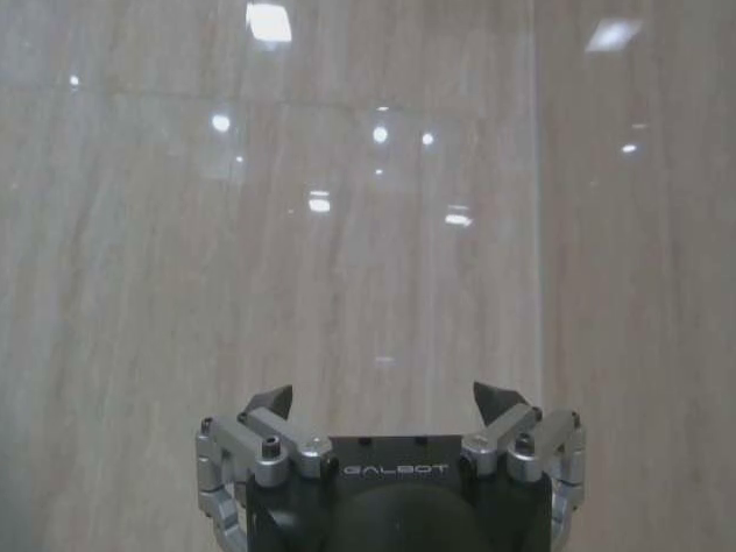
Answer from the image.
Of the two, the point at (287, 485) and the point at (393, 259), the farther is the point at (393, 259).
Looking through the camera, the point at (13, 225) is about 24in away.
Measured in 3D, the distance from the point at (13, 225) to the point at (393, 259) is 24in.
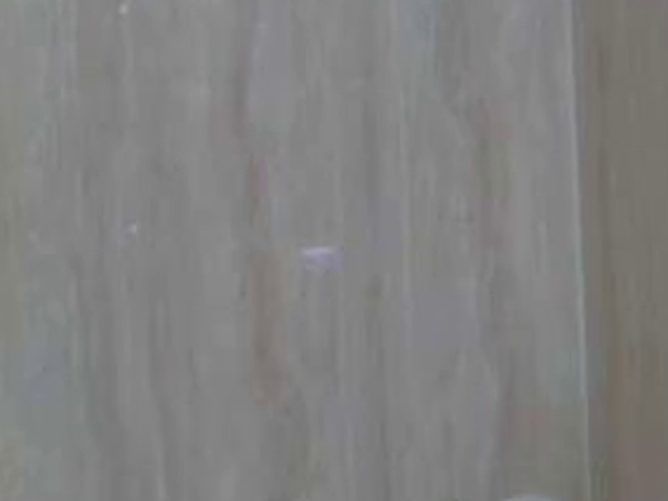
Looking through the camera, the point at (483, 48) is about 29in away.
Measured in 3D, the distance from the point at (577, 3) to the point at (109, 97) is 17in.
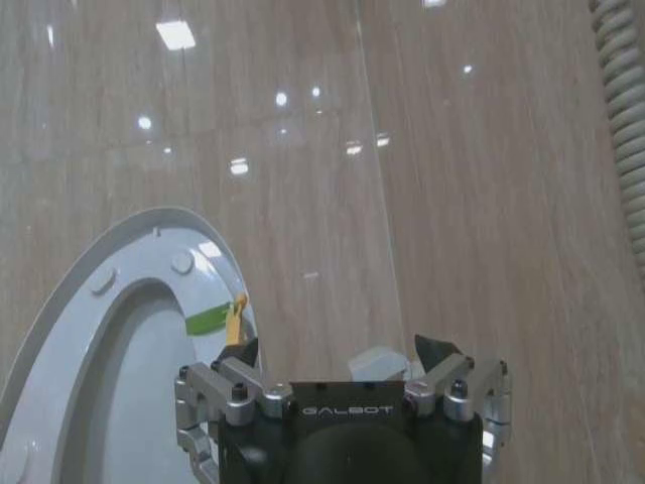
Looking through the camera, the point at (203, 37) is about 35in away.
Measured in 3D, the distance from the point at (534, 333) to the point at (351, 263) is 20in.
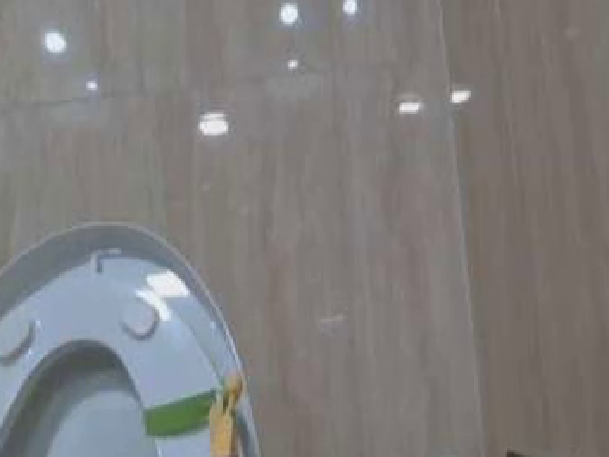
Looking through the camera, the point at (290, 162) is about 35in away.
Measured in 3D, the distance from the point at (28, 199) to the point at (133, 121) is 7in.
